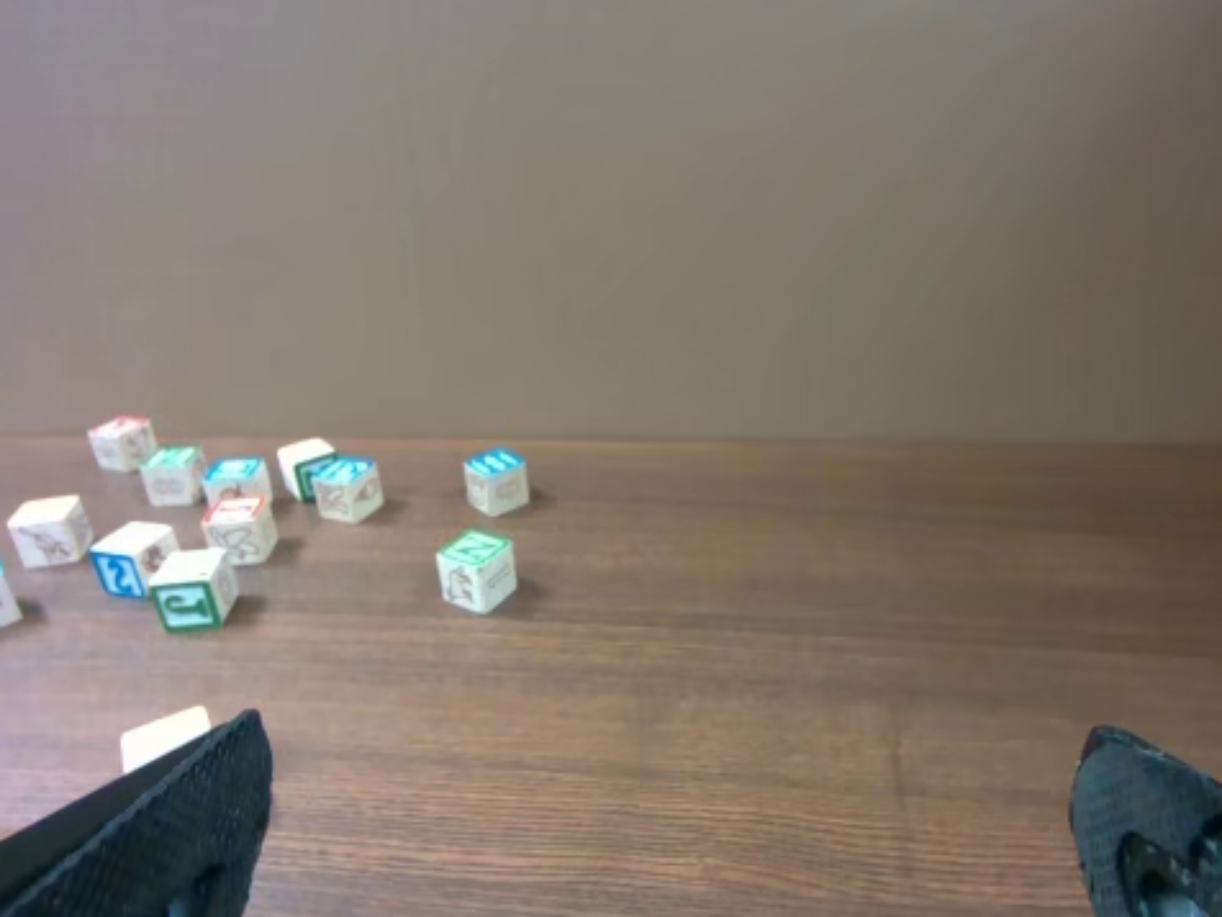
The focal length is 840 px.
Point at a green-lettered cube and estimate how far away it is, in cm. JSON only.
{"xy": [193, 586], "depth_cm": 41.7}
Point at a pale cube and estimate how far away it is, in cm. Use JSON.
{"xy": [478, 561], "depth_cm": 42.4}
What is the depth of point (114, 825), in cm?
6.9
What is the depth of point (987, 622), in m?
0.412
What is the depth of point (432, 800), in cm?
32.2
